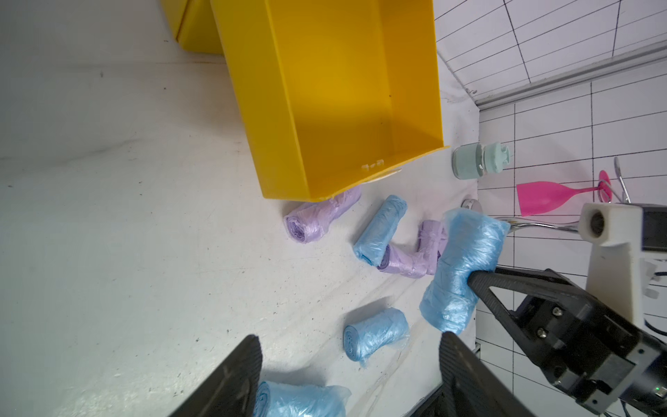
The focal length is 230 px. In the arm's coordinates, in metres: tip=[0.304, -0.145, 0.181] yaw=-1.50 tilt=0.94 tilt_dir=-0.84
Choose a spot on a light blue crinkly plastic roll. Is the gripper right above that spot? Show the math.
Light blue crinkly plastic roll: at (478, 233)
Spot straight below the gripper: (209, 277)
Gap right in the picture ≈ 0.169 m
Gap up in the picture ≈ 0.034 m
Picture right, in the arm's axes = (cos(yaw), sin(yaw)) = (cos(-1.50), sin(-1.50)) = (0.071, -0.997)
Picture up, in the arm's axes = (-sin(yaw), cos(yaw)) = (0.997, 0.071)
Move = gap right × picture right + gap up × picture up = 0.169 × (0.071, -0.997) + 0.034 × (0.997, 0.071) = (0.046, -0.166) m
Target = tip + move = (0.304, -0.145) + (0.046, -0.166) = (0.350, -0.311) m
Length of the move = √(0.046² + (-0.166)²) = 0.172 m
Lined up (within 0.02 m)? 0.172 ≥ 0.02, so no
